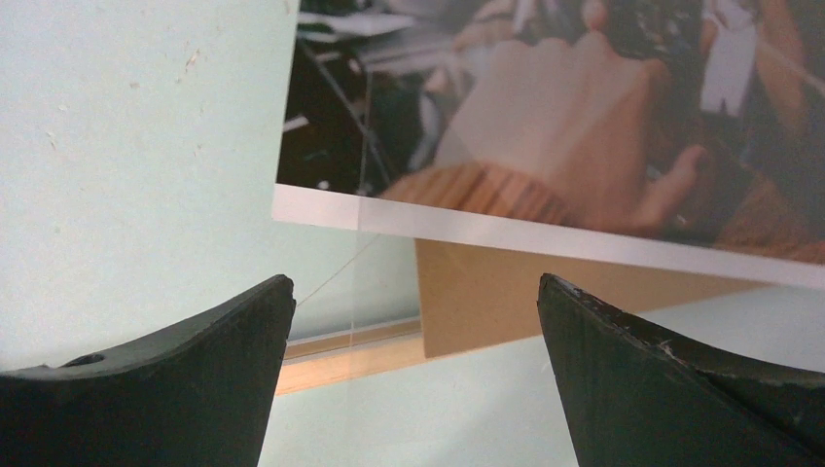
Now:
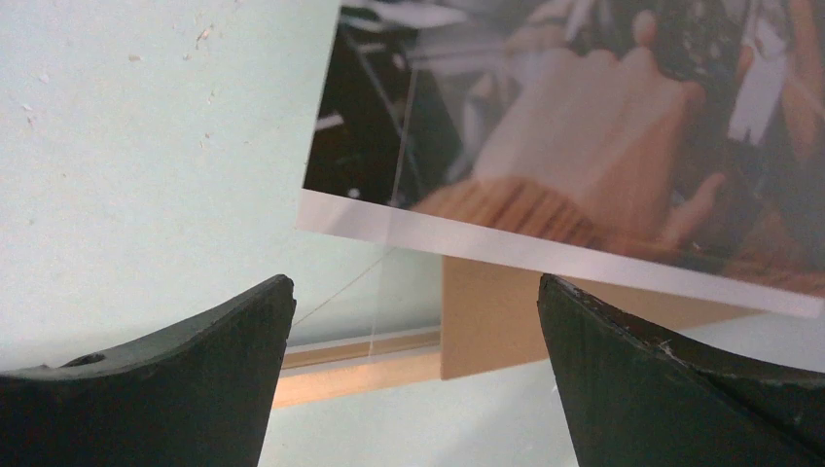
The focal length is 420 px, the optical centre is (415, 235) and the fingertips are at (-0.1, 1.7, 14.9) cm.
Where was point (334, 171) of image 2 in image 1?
[303, 167]
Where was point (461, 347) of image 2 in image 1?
[442, 326]
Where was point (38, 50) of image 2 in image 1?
[56, 85]
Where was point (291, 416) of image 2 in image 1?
[288, 403]
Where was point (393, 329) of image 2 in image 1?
[381, 313]
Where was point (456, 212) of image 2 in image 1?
[423, 197]
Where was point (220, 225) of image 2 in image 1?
[215, 225]
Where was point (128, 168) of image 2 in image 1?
[136, 180]
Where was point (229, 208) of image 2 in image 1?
[221, 210]
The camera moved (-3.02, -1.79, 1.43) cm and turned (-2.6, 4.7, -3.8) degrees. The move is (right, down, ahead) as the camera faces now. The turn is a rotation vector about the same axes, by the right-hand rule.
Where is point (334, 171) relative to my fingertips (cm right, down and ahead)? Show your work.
In image 1: (303, 167)
Lens distortion: small
Without the rotation = (303, 167) rotated by (2.6, -4.7, 3.8) degrees = (270, 137)
Shift in x = 270 - 334 = -64 px
Pixels from centre = 270 - 415 = -145 px
Depth = (focal length * move right - pixels from centre * move ahead) / shift = (420 * (-3.02) - (-145) * 1.43) / (-64) = (-1268.4 - (-207.35)) / (-64) = -1061.05 / (-64) = 16.6 cm
Right of the camera = (x - centre x) * depth / focal length = (334 - 415) * 16.6 / 420 = -3.2 cm
Down from the camera = (y - centre y) * depth / focal length = (171 - 235) * 16.6 / 420 = -2.5 cm
Offset = (right, down, depth) - fingertips = (-3.2, -2.5, 16.6) - (-0.1, 1.7, 14.9) = (-3.1, -4.2, 1.7) cm
Between the fingers? no
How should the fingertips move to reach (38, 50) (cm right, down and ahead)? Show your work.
In image 1: (56, 85)
Lens distortion: small
Without the rotation = (56, 85) rotated by (2.6, -4.7, 3.8) degrees = (-4, 23)
Shift in x = -4 - 38 = -42 px
Pixels from centre = -4 - 415 = -419 px
Depth = (focal length * move right - pixels from centre * move ahead) / shift = (420 * (-3.02) - (-419) * 1.43) / (-42) = (-1268.4 - (-599.17)) / (-42) = -669.23 / (-42) = 15.9 cm
Right of the camera ~ -14.5 cm
Down from the camera ~ -7.1 cm
Offset = (right, down, depth) - fingertips = (-14.5, -7.1, 15.9) - (-0.1, 1.7, 14.9) = (-14.4, -8.8, 1.0) cm
Between the fingers? no
